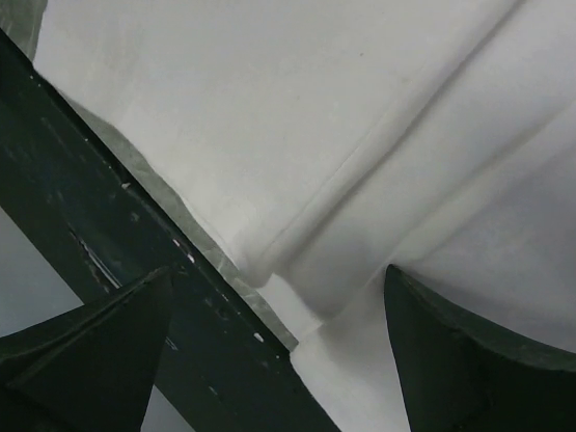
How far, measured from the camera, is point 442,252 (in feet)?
0.444

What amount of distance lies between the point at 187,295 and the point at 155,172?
2.67 inches

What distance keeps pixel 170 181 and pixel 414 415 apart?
144mm

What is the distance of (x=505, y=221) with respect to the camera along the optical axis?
121 millimetres

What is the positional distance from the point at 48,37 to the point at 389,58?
0.579 feet

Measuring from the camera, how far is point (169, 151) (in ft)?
0.621

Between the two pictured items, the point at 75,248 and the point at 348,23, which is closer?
the point at 348,23

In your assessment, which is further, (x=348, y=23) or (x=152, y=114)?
(x=152, y=114)

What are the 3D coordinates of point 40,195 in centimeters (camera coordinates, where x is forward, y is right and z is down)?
(25.7, -15.6, -1.3)

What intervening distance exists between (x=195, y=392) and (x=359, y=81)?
0.685 ft

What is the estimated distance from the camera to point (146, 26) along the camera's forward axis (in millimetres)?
167

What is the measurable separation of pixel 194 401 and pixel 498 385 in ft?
0.751

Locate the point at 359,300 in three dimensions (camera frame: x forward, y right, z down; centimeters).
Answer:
(16.0, 2.8, 3.3)

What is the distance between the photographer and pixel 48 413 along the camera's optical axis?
0.240 ft

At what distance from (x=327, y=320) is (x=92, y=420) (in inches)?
4.05

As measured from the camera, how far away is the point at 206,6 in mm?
149

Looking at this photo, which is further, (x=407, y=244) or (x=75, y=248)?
(x=75, y=248)

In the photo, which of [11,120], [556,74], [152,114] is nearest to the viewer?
[556,74]

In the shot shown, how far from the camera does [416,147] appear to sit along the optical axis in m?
0.127

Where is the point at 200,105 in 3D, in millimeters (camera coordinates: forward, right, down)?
(169, -36, -45)

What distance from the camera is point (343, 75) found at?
0.426 feet

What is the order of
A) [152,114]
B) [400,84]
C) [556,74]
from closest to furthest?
1. [556,74]
2. [400,84]
3. [152,114]

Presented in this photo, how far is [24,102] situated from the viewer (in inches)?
9.21
